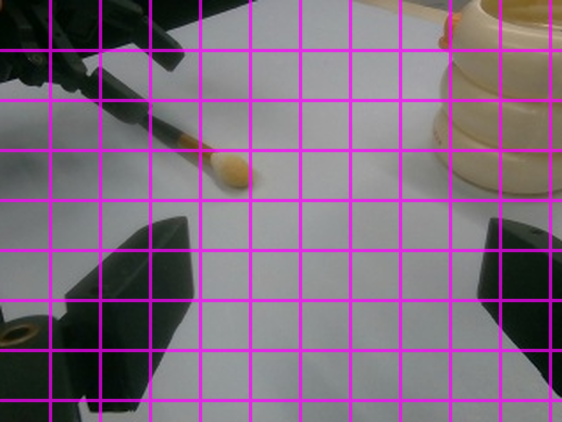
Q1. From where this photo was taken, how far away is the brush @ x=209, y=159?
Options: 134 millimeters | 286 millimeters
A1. 286 millimeters

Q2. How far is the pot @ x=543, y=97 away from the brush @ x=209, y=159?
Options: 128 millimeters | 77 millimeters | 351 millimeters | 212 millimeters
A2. 212 millimeters

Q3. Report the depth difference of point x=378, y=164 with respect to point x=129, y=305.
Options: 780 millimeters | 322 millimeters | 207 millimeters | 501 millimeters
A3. 207 millimeters

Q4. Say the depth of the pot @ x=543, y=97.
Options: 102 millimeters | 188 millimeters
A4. 188 millimeters

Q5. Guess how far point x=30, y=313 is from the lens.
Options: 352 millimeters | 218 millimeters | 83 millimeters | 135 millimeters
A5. 218 millimeters

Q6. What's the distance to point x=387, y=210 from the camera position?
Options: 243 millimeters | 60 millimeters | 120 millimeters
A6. 243 millimeters

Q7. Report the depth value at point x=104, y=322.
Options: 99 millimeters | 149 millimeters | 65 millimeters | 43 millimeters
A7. 65 millimeters

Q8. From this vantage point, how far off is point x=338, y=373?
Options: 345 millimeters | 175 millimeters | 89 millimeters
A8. 175 millimeters

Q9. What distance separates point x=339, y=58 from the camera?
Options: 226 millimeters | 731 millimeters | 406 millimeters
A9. 406 millimeters

